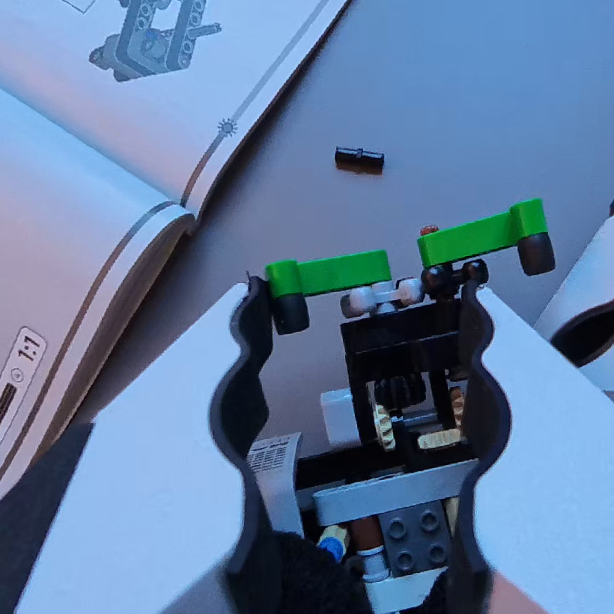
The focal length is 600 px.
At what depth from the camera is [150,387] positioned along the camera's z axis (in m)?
0.10

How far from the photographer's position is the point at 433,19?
210 mm

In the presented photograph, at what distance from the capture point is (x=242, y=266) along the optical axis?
0.682 ft

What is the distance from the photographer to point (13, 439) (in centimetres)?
20.4

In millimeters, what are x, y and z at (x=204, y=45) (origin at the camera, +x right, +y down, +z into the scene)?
(-32, -86, 214)

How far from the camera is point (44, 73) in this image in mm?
217

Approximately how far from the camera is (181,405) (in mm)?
98

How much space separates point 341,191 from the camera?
0.677 ft

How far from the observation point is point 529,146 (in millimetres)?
199

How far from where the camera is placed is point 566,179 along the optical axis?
0.20 metres
